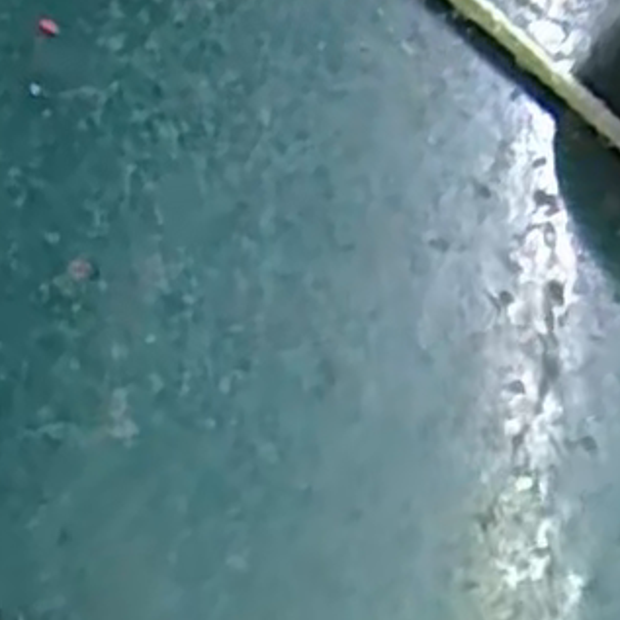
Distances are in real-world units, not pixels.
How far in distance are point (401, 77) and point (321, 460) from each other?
0.090 metres

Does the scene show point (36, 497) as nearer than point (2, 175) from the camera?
Yes

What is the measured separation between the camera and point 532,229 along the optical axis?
0.286m

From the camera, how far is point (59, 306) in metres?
0.271

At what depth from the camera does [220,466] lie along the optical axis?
0.262 m

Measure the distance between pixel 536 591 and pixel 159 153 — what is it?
4.52 inches

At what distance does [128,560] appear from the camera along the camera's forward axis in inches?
9.91

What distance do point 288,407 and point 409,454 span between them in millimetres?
25

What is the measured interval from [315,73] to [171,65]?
3.2cm

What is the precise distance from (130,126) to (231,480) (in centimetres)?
8.0

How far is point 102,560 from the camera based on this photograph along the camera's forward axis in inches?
9.91

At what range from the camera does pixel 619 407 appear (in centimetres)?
27.6

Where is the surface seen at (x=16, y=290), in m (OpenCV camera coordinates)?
(-0.058, -0.004, 0.272)

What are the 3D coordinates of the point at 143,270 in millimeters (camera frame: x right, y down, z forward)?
(-33, -8, 276)

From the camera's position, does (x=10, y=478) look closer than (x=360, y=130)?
Yes

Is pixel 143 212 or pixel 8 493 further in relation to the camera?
pixel 143 212

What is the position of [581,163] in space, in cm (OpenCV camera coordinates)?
(5.7, -3.1, 29.5)

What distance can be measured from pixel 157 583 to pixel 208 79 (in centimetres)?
11.0

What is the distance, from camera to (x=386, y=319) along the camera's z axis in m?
0.277

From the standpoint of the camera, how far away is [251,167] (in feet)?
0.949

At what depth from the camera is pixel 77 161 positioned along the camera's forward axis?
0.286 m
